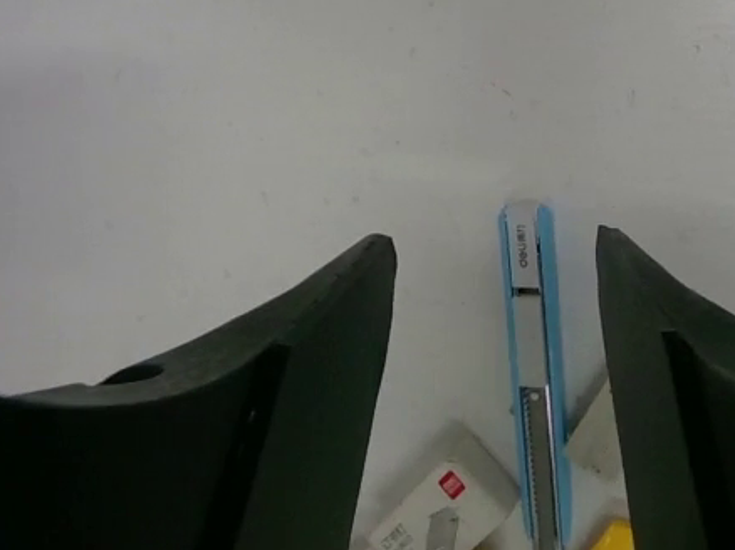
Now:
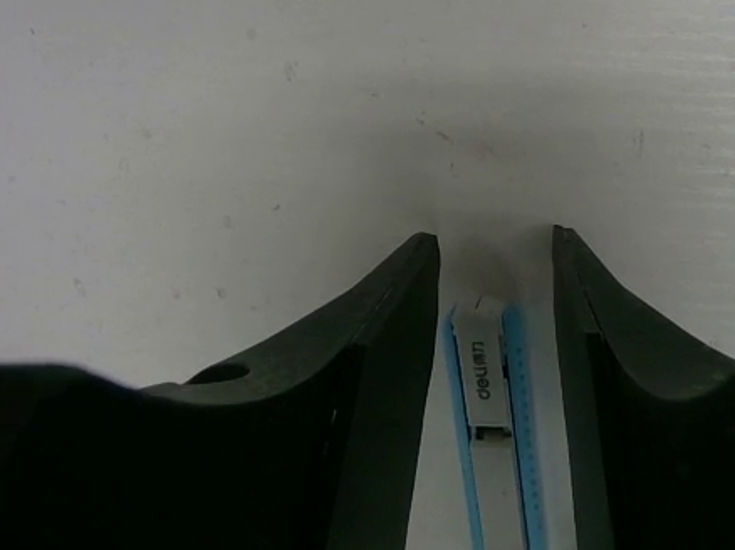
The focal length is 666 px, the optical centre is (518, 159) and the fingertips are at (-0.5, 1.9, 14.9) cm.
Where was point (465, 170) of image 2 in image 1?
[519, 117]
